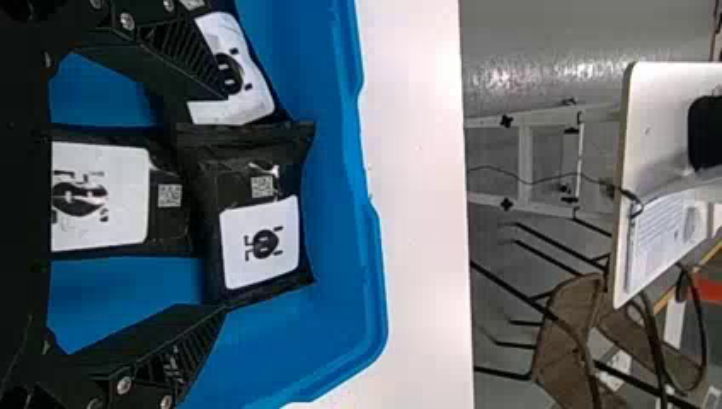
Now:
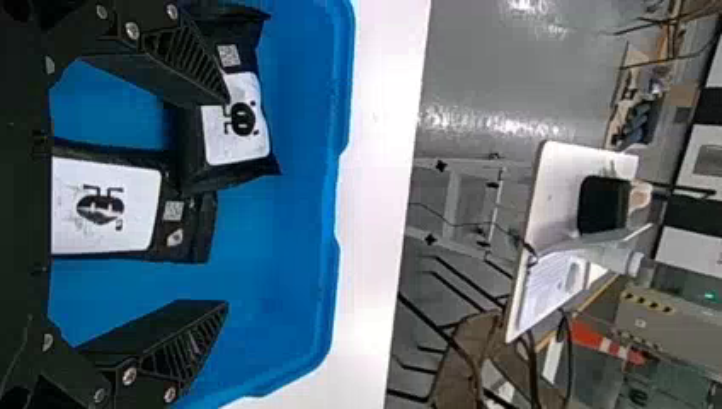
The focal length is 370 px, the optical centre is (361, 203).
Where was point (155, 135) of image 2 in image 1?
[139, 110]
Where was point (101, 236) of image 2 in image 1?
[83, 229]
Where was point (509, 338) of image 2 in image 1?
[618, 302]
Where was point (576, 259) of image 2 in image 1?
[693, 202]
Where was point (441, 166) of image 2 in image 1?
[507, 121]
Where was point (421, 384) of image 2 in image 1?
[519, 361]
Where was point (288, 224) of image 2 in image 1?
[315, 196]
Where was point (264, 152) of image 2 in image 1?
[268, 109]
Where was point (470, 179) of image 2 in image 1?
[544, 131]
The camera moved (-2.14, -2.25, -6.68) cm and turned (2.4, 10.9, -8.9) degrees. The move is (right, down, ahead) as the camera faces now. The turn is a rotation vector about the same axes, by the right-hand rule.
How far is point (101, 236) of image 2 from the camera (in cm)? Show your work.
In image 1: (83, 229)
Lens distortion: small
Without the rotation = (83, 229) rotated by (-2.4, -10.9, 8.9) degrees = (-50, 193)
Shift in x = -50 - 101 = -151 px
Pixels from centre = -50 - 361 = -411 px
Depth = (focal length * move right - pixels from centre * move ahead) / shift = (370 * (-2.14) - (-411) * (-6.68)) / (-151) = (-791.8 - 2745.48) / (-151) = -3537.28 / (-151) = 23.4 cm
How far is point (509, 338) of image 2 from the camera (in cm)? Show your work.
In image 1: (618, 302)
Lens distortion: small
Without the rotation = (618, 302) rotated by (-2.4, -10.9, 8.9) degrees = (510, 338)
Shift in x = 510 - 509 = 1 px, too small to triangulate
Estimated depth: about 108.4 cm
